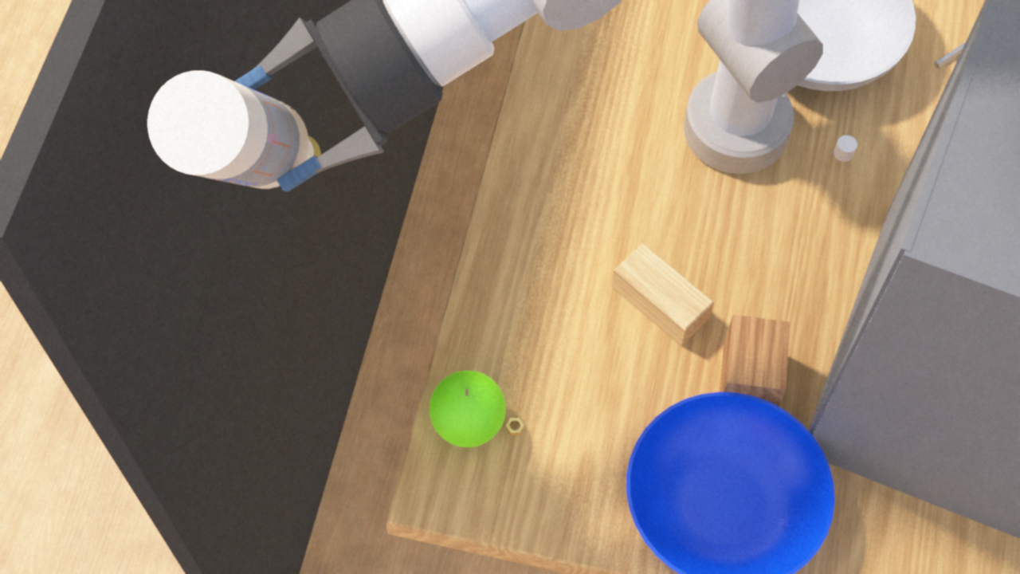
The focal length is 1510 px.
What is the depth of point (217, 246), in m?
1.27
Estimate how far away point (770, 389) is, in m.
1.20
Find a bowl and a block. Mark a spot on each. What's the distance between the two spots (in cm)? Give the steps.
Bowl: pixel (730, 487), depth ≈ 121.3 cm
Block: pixel (662, 293), depth ≈ 126.0 cm
Offset across the image ≈ 16.3 cm
Depth offset = 126.0 − 121.3 = 4.7 cm
Total distance = √(offset across the image² + depth offset²) = √(16.3² + 4.7²) = 17.0 cm
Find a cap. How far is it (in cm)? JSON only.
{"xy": [845, 148], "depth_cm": 134.6}
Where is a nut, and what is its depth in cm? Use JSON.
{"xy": [516, 422], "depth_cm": 123.7}
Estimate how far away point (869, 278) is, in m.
1.19
